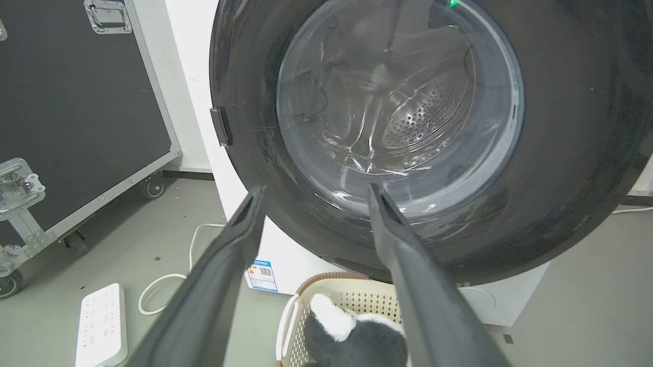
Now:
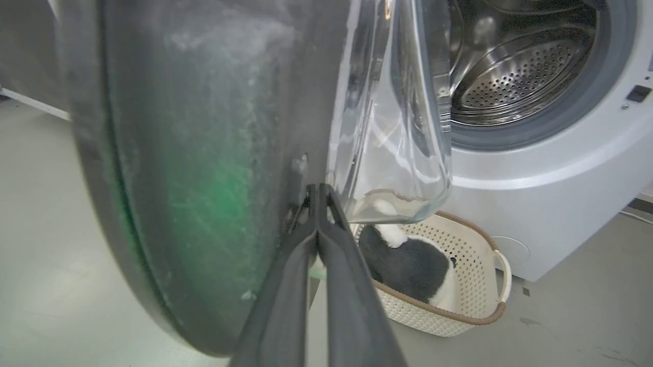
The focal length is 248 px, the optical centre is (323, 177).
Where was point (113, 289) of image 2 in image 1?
out of view
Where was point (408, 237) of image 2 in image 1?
[357, 321]
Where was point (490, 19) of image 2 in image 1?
[381, 65]
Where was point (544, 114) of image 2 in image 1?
[450, 152]
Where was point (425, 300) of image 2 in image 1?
out of view
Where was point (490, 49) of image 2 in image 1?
[390, 92]
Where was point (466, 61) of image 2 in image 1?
[374, 107]
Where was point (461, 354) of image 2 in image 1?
out of view
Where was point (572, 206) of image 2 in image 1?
hidden
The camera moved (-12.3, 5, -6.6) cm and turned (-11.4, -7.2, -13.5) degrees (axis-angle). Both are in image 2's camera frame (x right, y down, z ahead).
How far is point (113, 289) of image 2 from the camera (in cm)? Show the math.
In image 1: out of view, so can't triangulate
Depth: about 55.9 cm
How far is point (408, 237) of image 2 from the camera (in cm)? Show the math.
In image 1: (357, 321)
Lens distortion: small
Corrected for the turn = (357, 321) rotated by (11.4, 7.2, 13.5) degrees = (358, 270)
Disparity in x = 358 - 408 = -50 px
Pixels from centre = 358 - 323 = 35 px
Depth = (focal length * move right - pixels from centre * move ahead) / disparity = (248 * (-12.3) - 35 * (-6.6)) / (-50) = (-3050.4 - (-231)) / (-50) = -2819.4 / (-50) = 56.4 cm
